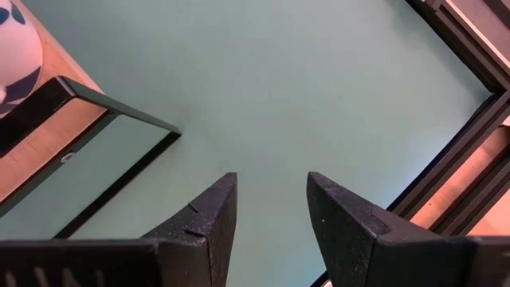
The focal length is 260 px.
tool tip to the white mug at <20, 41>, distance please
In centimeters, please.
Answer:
about 13.3 cm
